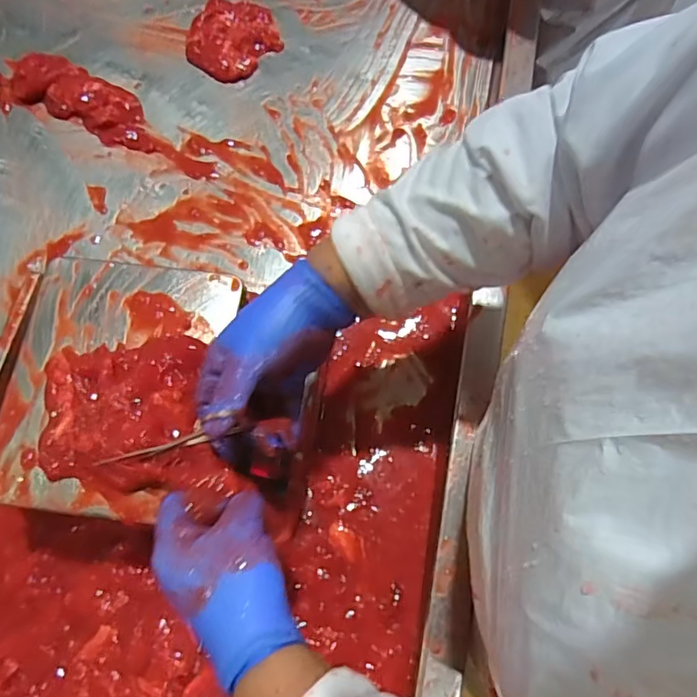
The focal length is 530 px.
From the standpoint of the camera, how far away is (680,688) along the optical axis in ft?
0.55

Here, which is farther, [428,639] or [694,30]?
[428,639]

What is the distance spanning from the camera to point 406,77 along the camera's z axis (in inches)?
27.84

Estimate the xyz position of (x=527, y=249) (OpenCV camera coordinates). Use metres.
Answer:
(0.126, -0.070, 0.376)

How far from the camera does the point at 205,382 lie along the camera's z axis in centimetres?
41.0

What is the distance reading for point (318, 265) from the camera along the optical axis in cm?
38.6

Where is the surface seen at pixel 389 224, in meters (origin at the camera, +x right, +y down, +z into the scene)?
(0.029, -0.088, 0.378)

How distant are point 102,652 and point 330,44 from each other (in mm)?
772

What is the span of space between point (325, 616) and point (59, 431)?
0.29 metres

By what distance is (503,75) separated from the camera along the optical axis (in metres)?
0.69

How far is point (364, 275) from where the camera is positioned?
1.239 ft

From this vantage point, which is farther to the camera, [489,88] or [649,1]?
[649,1]

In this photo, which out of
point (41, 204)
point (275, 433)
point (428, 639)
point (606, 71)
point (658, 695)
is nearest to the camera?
point (658, 695)

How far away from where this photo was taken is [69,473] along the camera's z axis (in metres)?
0.43

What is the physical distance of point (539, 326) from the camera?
12.17 inches

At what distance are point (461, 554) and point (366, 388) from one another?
0.19 m

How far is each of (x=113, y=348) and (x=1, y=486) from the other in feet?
0.47

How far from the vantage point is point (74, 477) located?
1.408 ft

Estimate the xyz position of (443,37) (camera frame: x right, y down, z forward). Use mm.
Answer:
(128, -423, 726)

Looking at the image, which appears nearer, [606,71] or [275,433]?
[606,71]

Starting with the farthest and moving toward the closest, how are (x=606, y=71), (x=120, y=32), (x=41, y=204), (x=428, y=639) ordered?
(x=120, y=32)
(x=41, y=204)
(x=428, y=639)
(x=606, y=71)

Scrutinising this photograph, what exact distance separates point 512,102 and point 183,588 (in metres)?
0.39

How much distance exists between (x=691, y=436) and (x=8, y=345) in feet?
1.99
